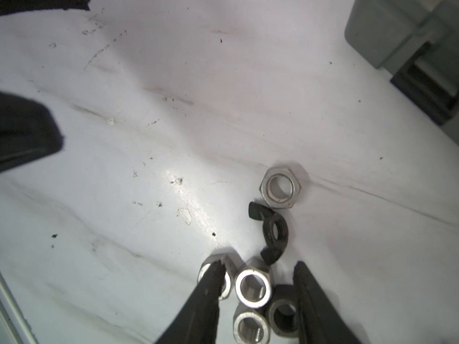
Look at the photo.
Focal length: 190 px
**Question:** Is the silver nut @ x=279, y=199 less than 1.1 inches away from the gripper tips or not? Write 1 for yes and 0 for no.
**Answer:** 0

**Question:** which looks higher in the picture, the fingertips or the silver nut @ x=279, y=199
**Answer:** the silver nut @ x=279, y=199

